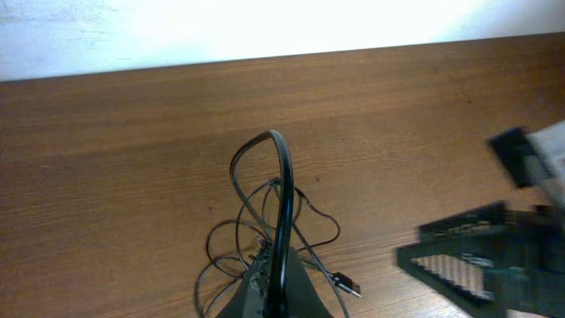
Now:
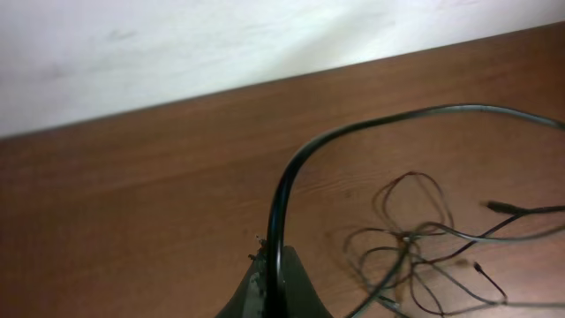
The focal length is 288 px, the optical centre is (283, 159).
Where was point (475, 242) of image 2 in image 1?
hidden
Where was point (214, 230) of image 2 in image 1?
[178, 205]
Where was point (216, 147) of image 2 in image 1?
[187, 120]
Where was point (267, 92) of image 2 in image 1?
[245, 69]
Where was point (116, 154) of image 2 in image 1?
[76, 117]
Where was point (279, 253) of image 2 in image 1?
on the gripper
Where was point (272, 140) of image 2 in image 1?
[246, 119]
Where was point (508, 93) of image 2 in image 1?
[475, 95]
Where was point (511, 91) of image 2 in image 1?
[479, 94]
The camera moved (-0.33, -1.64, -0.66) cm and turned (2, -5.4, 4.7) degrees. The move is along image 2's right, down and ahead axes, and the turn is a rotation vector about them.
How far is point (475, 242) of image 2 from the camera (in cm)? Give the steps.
Same point in image 1: hidden, so can't triangulate
Depth: about 48.6 cm
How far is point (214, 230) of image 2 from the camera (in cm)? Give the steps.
Same point in image 1: (178, 205)
Lens distortion: small
Corrected for the turn = (178, 205) rotated by (-2, 5.4, -4.7) degrees = (212, 221)
Disparity in y = 221 - 230 = -9 px, too small to triangulate
Depth: about 47.5 cm
